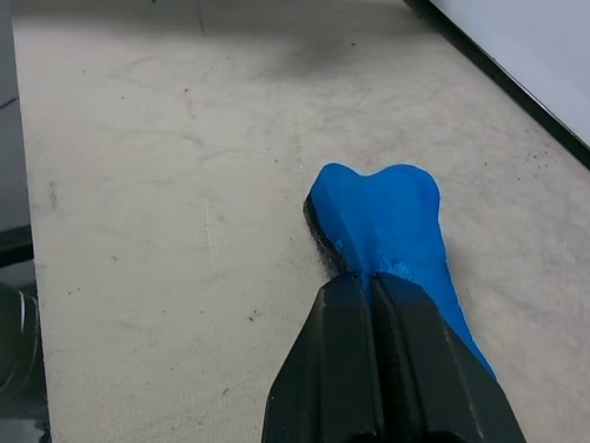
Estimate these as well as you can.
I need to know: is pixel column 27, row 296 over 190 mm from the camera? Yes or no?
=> Yes.
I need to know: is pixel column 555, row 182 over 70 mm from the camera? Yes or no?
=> Yes.
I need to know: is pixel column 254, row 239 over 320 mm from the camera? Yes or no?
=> No.
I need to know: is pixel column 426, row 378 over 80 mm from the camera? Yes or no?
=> No.
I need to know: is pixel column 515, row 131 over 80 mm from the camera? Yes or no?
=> Yes.
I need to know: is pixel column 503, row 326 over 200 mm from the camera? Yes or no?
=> No.
